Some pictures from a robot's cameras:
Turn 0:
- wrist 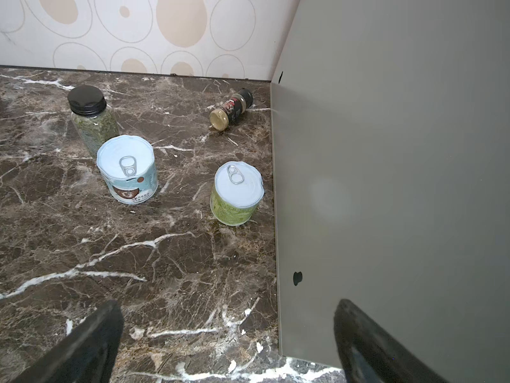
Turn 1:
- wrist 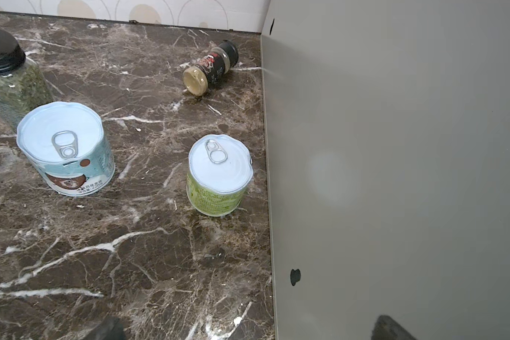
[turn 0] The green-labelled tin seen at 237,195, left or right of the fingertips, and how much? Around 0.017 m right.
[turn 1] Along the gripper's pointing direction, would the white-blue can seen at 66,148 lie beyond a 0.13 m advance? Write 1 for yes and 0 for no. 1
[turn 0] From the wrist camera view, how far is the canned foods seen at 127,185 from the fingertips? roughly 0.247 m
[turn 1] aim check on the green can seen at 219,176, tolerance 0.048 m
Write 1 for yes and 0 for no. 1
